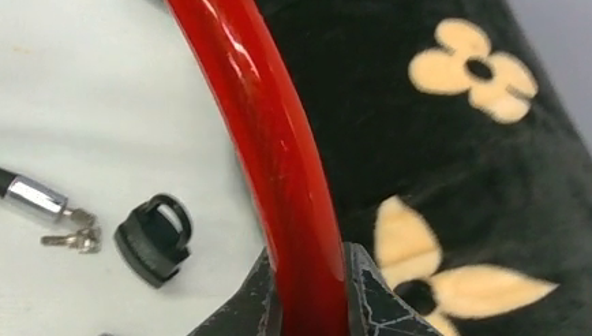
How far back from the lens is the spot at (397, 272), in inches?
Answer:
Approx. 15.8 in
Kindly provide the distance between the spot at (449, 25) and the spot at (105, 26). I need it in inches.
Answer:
Approx. 12.5 in
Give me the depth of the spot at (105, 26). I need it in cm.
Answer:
Approx. 57.0 cm
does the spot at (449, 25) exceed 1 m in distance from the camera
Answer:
No
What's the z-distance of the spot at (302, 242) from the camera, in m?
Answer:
Approx. 0.102 m
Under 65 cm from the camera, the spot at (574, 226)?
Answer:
Yes
